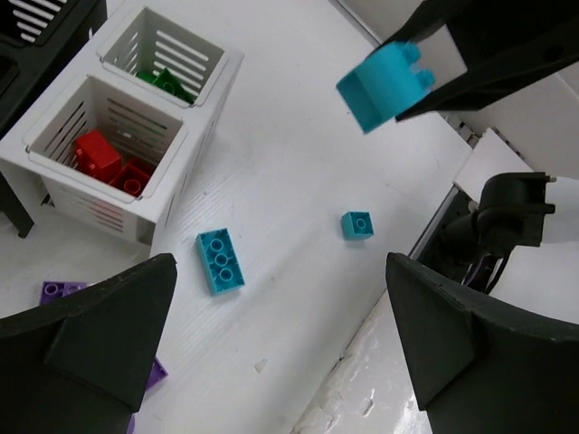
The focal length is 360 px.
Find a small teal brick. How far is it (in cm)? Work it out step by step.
Position in the image: (223, 275)
Opposite edges: (210, 232), (229, 291)
Apparent size = √((229 - 210)² + (291 - 232)²) = 62 px
Actual size ≈ 6.4 cm
Distance = focal length × actual size / apparent size = 360 × 6.4 / 62 = 37.2 cm
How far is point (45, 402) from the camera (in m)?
0.074
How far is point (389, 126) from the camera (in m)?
0.571
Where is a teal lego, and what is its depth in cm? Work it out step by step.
Position in the image: (386, 83)
Opposite edges: (349, 106), (417, 64)
Apparent size = √((417 - 349)² + (106 - 64)²) = 80 px
Actual size ≈ 4.1 cm
Distance = focal length × actual size / apparent size = 360 × 4.1 / 80 = 18.4 cm
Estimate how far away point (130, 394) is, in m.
0.111
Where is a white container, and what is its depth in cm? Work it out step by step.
Position in the image: (149, 126)
Opposite edges: (67, 214), (168, 19)
Apparent size = √((168 - 67)² + (214 - 19)²) = 220 px
Actual size ≈ 19.3 cm
Distance = focal length × actual size / apparent size = 360 × 19.3 / 220 = 31.6 cm
